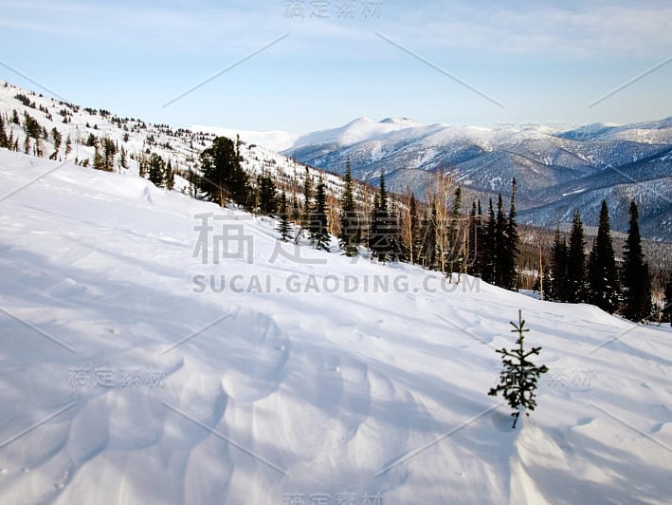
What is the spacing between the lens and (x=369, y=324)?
6998 millimetres

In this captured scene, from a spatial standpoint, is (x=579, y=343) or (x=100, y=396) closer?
(x=100, y=396)

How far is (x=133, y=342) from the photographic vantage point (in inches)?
183

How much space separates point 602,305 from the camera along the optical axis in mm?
36789

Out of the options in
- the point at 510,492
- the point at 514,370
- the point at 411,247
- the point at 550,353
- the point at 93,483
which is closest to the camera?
the point at 93,483

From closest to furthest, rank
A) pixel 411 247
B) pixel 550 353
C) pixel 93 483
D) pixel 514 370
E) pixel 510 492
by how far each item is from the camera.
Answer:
pixel 93 483, pixel 510 492, pixel 514 370, pixel 550 353, pixel 411 247

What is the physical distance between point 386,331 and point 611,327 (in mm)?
8134

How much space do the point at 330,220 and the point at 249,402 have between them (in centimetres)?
4679

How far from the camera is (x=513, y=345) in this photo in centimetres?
738

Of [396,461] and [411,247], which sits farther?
[411,247]

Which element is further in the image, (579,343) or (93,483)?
(579,343)

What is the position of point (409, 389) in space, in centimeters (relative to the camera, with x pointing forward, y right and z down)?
(476, 98, 181)

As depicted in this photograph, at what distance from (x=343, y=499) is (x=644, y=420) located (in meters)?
4.62

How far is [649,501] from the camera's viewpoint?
363cm

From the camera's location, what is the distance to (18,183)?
1360 cm

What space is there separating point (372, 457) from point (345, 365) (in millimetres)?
1487

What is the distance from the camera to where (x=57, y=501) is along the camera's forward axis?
2.67 m

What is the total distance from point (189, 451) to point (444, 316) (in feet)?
21.7

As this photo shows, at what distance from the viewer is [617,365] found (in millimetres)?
7036

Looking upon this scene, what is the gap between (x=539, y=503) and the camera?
134 inches

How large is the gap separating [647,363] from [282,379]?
25.3ft

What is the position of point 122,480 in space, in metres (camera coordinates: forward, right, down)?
(2.93, -1.75, 1.87)

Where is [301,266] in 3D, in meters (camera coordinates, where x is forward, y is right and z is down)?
(12.68, -1.21, 0.49)
